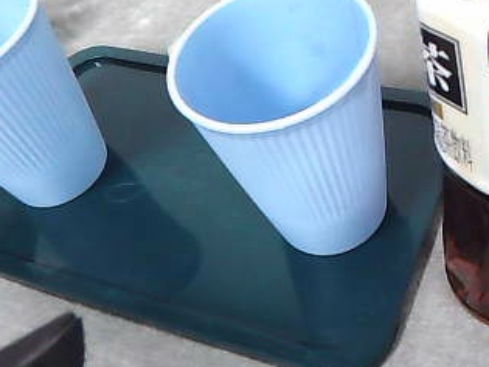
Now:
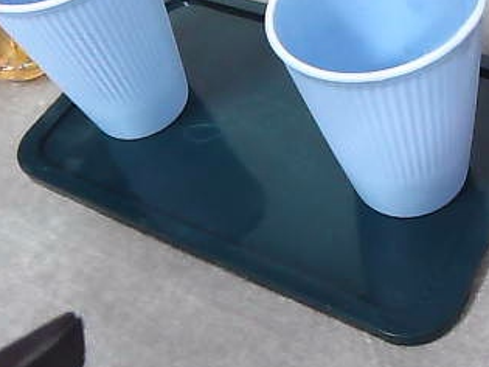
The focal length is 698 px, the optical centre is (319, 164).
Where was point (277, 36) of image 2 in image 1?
[179, 96]
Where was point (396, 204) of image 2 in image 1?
[321, 243]
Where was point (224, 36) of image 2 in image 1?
[139, 93]
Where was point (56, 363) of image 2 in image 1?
on the gripper
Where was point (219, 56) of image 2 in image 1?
[136, 114]
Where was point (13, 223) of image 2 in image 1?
out of view
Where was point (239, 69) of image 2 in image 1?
[157, 124]
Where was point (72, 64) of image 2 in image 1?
out of view
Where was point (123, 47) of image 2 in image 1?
[31, 117]
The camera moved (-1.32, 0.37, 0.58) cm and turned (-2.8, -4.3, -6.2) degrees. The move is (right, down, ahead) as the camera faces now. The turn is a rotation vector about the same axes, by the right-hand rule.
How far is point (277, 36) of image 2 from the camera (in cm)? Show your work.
Same point in image 1: (179, 96)
Lens distortion: small
With the camera's turn undone = (179, 96) rotated by (2.8, 4.3, 6.2) degrees = (242, 51)
Parallax in x = 242 - 277 = -35 px
Pixels from centre = 242 - 319 = -77 px
Depth = (focal length × move right - pixels from centre × move ahead) / parallax = (698 × (-1.32) - (-77) × 0.58) / (-35) = (-921.36 - (-44.66)) / (-35) = -876.7 / (-35) = 25.0 cm
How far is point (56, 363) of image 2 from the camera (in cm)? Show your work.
Same point in image 1: it moves with the camera, so can't triangulate
Estimated depth ≈ 11.1 cm
